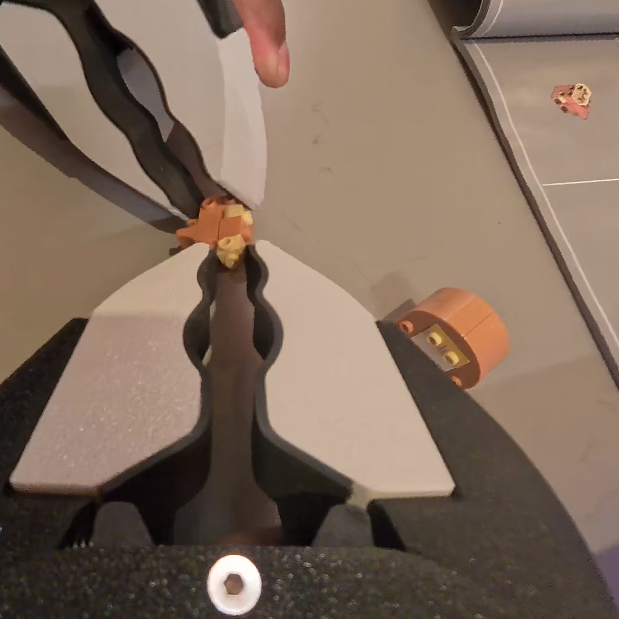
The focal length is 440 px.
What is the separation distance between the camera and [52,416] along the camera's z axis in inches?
2.68

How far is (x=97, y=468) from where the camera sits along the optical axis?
6.3cm

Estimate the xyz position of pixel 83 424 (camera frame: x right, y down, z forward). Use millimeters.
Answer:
(-37, 19, 68)

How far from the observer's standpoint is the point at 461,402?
0.084m

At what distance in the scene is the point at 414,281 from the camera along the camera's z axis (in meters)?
0.193

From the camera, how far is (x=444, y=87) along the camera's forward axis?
238 millimetres

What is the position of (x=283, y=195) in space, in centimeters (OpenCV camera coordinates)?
(-1.2, -5.0, 19.1)

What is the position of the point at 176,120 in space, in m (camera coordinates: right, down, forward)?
(-0.040, -0.057, 0.125)

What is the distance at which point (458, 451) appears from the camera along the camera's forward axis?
0.076 m

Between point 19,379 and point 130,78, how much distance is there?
167 mm

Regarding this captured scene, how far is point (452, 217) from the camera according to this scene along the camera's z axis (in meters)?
0.210

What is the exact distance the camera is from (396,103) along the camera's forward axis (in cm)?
22.6

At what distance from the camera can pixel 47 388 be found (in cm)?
7.2

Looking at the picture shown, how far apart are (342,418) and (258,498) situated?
87mm
